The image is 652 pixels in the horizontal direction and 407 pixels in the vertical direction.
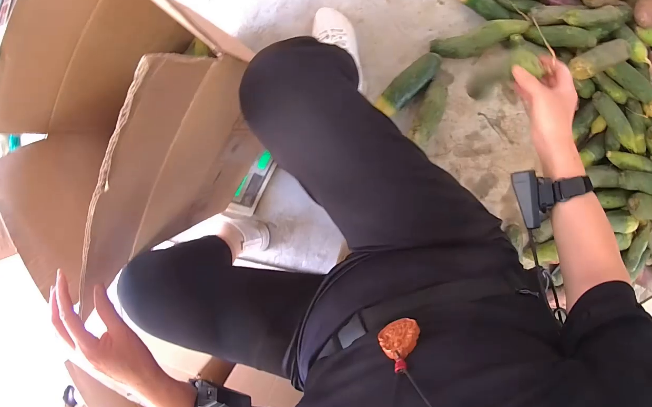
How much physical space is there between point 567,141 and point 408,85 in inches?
15.45

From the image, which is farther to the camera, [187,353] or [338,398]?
[187,353]

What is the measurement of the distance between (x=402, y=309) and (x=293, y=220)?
1.763 feet

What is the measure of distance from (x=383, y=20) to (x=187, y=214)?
0.584 m

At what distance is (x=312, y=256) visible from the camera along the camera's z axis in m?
0.807

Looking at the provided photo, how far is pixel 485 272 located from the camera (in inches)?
12.85

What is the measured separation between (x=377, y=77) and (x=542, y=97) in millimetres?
441

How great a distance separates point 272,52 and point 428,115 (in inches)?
16.29

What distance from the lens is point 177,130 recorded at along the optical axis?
33.3 centimetres

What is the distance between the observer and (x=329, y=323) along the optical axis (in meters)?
0.349

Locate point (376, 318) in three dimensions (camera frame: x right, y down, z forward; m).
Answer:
(0.046, 0.115, 0.305)

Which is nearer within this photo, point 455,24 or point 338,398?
point 338,398

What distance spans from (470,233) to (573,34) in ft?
1.697

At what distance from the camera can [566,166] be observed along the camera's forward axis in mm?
295

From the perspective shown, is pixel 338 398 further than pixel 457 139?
No

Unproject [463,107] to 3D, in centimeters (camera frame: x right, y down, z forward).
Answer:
(30.0, -21.4, 65.1)

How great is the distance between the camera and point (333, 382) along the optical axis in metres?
0.250

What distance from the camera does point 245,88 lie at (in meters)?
0.322

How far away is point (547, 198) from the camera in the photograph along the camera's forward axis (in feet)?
0.996

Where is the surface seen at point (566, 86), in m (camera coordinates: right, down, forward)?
(0.300, -0.148, 0.308)

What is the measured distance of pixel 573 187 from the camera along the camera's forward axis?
0.287 m
